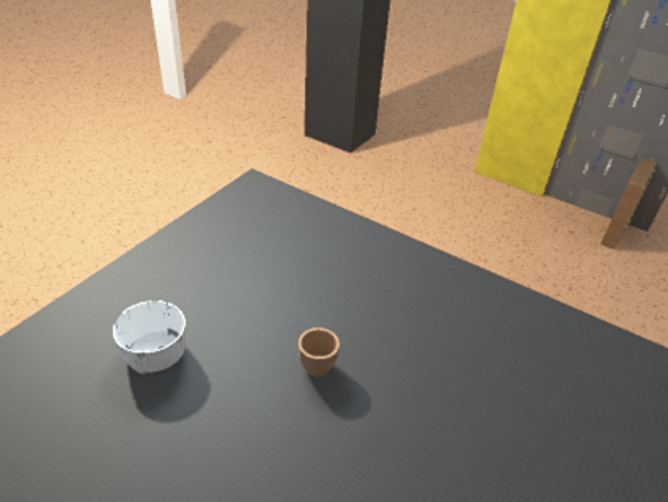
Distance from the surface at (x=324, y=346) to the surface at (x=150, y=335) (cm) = 31.6
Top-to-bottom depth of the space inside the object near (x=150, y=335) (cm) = 6.7
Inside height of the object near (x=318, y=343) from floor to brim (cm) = 6.1
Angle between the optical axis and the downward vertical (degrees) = 50
